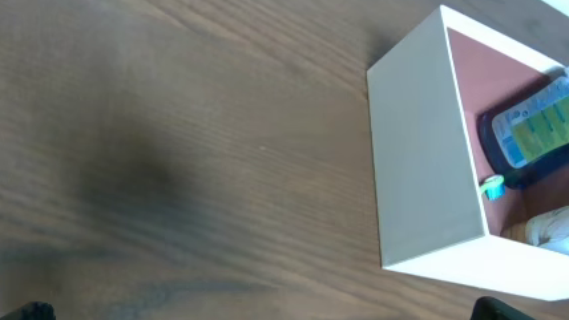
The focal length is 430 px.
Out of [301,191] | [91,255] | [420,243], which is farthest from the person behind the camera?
[301,191]

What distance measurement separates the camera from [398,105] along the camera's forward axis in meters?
0.354

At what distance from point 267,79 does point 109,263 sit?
189 mm

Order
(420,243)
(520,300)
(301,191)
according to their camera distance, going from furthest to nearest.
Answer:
(520,300) > (301,191) > (420,243)

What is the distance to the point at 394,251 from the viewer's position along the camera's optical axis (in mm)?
319

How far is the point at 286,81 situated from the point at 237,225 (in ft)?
0.445

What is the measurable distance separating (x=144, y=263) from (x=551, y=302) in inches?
14.61

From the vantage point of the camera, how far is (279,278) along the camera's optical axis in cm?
28.2

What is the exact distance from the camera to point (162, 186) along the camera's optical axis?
26.8cm

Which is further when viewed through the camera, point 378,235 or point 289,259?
point 378,235

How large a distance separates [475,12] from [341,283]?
439 millimetres

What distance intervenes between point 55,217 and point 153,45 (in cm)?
14.3

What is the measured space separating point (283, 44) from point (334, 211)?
0.498 ft

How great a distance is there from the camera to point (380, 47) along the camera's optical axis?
1.456 feet

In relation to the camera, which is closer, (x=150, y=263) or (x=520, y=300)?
(x=150, y=263)

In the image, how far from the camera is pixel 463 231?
268mm

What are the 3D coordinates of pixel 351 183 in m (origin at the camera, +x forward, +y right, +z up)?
(0.347, 0.052, -0.019)

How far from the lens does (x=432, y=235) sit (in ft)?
0.950

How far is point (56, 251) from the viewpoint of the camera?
8.76 inches

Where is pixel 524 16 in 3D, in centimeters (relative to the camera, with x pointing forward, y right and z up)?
(64.4, 34.2, 20.5)

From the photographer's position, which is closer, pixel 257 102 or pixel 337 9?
pixel 257 102

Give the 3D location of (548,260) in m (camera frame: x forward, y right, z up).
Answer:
(0.291, 0.172, -0.066)

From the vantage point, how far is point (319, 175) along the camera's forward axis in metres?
0.335
